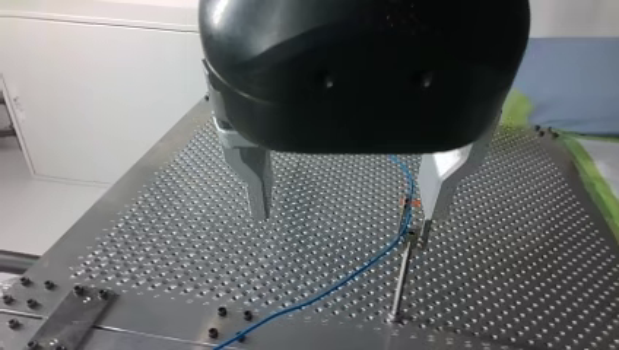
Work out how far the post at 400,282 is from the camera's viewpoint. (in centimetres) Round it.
About 49 cm.
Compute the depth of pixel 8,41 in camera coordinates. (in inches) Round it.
The depth is 64 in.
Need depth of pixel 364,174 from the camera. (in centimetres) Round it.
Looks like 80 cm.
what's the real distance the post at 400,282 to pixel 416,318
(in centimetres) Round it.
I get 6 cm.
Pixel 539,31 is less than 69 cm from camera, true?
No.
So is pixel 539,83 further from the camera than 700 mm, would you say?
Yes.
